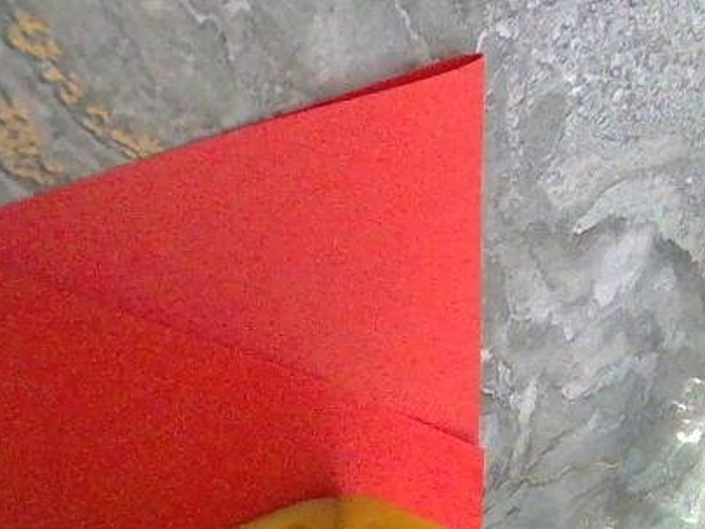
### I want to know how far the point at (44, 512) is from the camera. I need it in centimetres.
Roughly 5.6 cm

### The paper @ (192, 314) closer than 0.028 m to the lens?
No

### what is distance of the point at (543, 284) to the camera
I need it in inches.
Roughly 4.7 in

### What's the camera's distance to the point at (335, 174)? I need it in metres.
Roughly 0.073 m

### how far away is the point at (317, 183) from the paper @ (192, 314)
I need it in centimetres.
Roughly 1.9 cm

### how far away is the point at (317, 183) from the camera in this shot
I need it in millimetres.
Roughly 71 mm

